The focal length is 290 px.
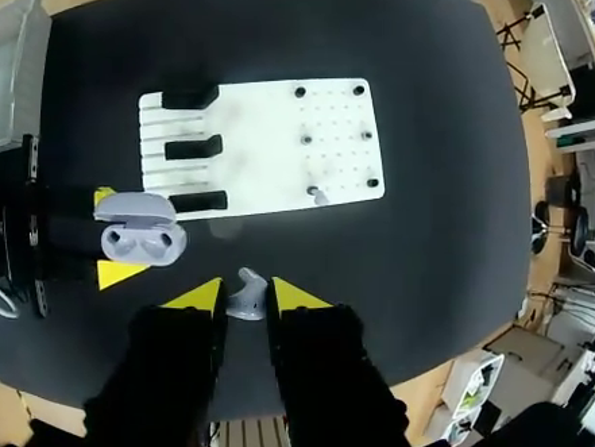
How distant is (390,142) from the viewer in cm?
35.8

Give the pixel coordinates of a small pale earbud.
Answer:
(244, 293)

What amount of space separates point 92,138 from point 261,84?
228 mm

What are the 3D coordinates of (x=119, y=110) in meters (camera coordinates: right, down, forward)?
(-0.220, -0.136, 0.284)

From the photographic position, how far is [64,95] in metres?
0.261

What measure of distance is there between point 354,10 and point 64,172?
18.59 inches

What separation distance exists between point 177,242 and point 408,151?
0.327 meters

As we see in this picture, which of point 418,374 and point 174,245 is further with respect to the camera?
point 418,374

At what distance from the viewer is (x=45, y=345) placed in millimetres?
288

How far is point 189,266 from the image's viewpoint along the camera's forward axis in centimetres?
32.6

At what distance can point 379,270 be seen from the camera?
1.234 ft

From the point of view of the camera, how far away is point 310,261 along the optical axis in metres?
0.355

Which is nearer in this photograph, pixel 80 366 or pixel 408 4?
pixel 80 366

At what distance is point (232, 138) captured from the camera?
312 mm

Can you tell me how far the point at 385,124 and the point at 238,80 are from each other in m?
0.201

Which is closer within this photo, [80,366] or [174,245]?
[174,245]

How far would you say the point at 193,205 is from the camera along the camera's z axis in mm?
292

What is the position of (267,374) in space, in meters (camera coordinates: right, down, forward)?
(-0.034, 0.216, 0.363)
